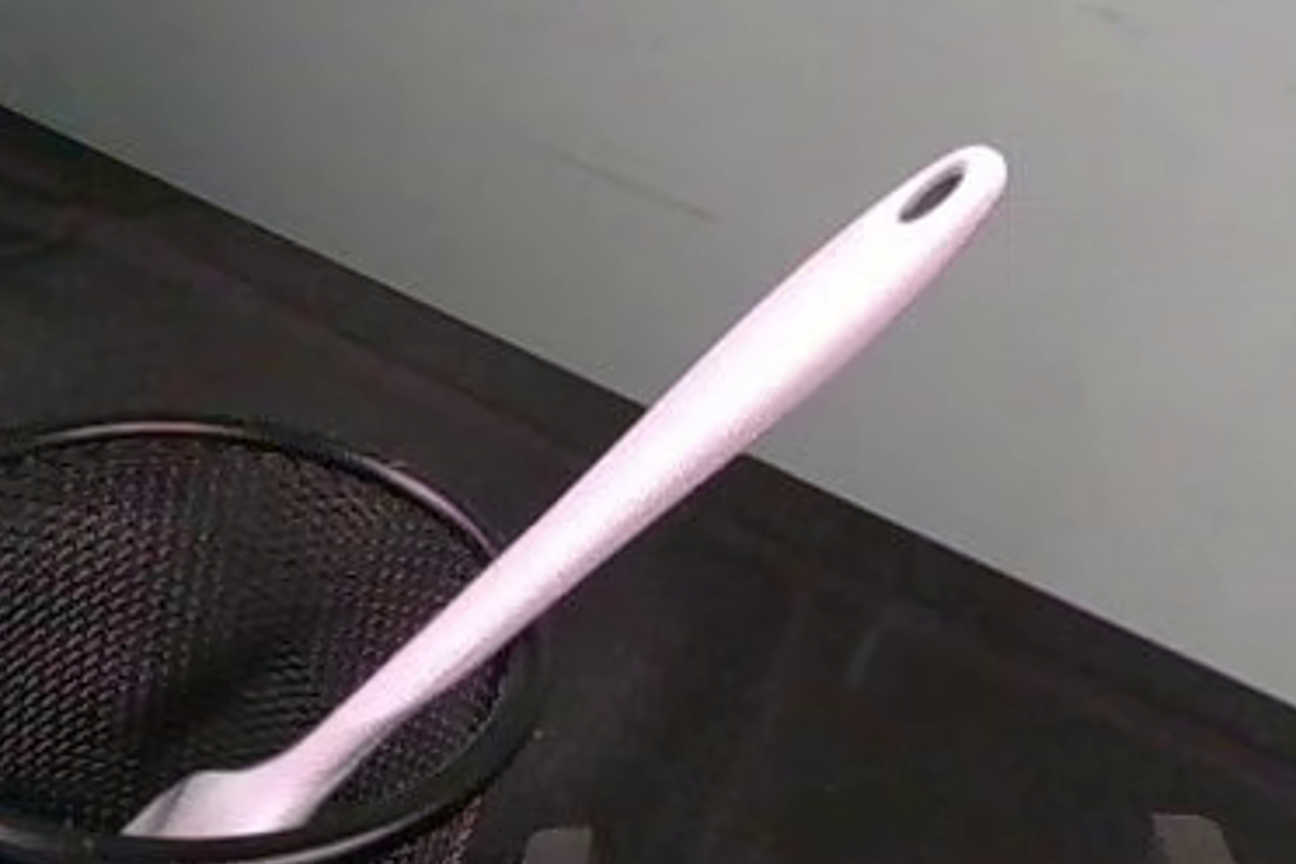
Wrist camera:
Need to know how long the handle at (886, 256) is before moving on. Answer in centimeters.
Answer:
12.9 cm end to end.
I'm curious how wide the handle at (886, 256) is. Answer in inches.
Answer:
That'd be about 0.5 in.
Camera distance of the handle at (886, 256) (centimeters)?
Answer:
Around 18.2 cm.
